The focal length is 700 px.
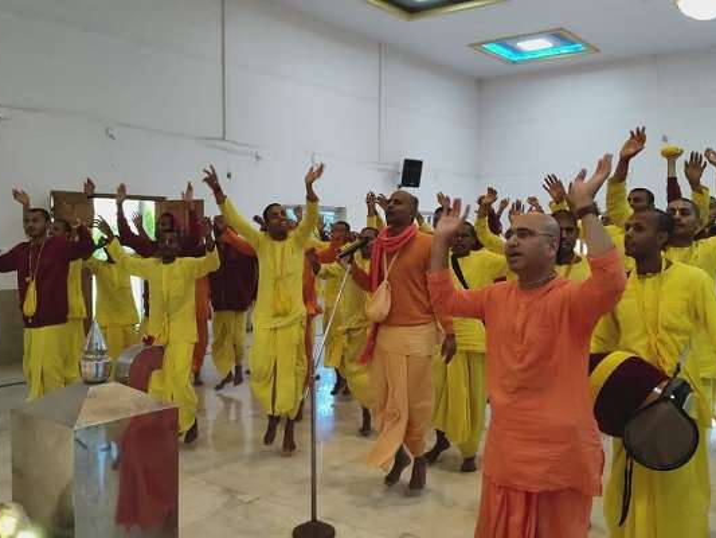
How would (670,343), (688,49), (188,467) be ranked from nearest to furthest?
(670,343)
(188,467)
(688,49)

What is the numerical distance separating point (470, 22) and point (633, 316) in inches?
380

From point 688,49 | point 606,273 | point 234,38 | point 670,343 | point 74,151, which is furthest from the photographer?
point 688,49

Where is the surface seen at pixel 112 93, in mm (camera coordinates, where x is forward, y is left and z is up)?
(8753, 3035, 2168)

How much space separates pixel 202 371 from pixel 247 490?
401cm

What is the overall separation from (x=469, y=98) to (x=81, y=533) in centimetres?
1463

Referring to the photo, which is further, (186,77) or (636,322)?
(186,77)

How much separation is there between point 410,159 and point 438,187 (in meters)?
1.43

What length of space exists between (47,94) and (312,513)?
21.1 ft

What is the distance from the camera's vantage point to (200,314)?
23.0ft

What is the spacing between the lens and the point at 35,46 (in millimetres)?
7994

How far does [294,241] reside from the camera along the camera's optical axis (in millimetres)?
5214

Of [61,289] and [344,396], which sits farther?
[344,396]

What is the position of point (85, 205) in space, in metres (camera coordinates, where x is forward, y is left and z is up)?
(8.46, 3.25, 0.76)

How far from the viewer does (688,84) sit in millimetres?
12719

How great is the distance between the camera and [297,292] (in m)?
5.28

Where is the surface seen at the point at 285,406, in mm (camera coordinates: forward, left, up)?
(5115, 527, -1005)

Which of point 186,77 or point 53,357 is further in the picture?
point 186,77

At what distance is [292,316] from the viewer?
5.20 metres

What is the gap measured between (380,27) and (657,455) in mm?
10569

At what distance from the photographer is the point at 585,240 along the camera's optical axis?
2.22 meters

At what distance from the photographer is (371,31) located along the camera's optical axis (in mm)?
12141

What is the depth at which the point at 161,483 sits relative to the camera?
5.23 ft
